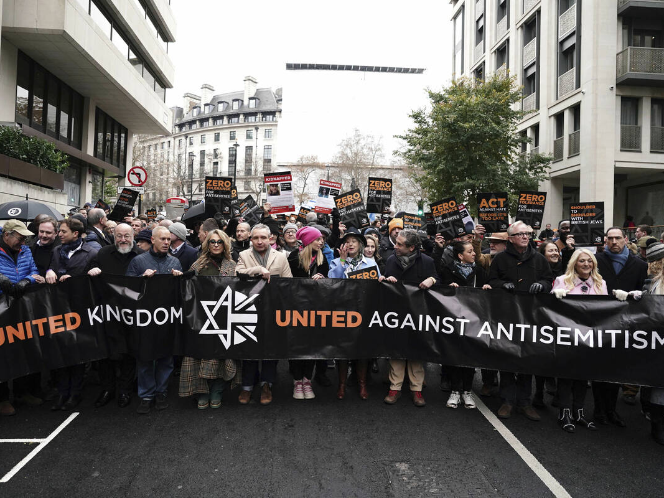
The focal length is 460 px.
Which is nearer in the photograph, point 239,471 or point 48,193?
point 239,471

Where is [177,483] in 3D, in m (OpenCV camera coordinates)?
(-1.19, 1.81, 3.50)

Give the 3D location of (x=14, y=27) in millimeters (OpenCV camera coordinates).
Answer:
(-11112, -7743, 15711)

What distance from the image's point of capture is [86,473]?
142 inches

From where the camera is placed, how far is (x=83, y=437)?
423 cm

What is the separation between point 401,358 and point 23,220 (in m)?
6.89

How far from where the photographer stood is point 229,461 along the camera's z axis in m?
3.86

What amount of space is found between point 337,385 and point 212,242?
2.43 meters

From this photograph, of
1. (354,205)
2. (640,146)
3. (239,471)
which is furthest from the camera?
(640,146)

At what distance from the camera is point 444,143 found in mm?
21210

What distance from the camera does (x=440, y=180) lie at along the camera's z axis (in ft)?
72.5

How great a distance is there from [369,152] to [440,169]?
34.3m

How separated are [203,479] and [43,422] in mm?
2131

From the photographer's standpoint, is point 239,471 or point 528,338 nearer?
point 239,471

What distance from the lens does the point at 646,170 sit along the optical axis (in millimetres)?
22485

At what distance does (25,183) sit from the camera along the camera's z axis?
12756 mm

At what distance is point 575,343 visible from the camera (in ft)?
15.6

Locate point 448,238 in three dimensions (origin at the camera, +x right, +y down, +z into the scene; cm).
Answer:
(193, -18, 765)

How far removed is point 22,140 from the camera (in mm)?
13113

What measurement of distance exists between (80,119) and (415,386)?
917 inches

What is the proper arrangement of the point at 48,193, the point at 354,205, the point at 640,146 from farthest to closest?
the point at 640,146 → the point at 48,193 → the point at 354,205

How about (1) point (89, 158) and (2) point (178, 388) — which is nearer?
(2) point (178, 388)

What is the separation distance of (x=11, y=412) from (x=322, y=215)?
24.2 ft
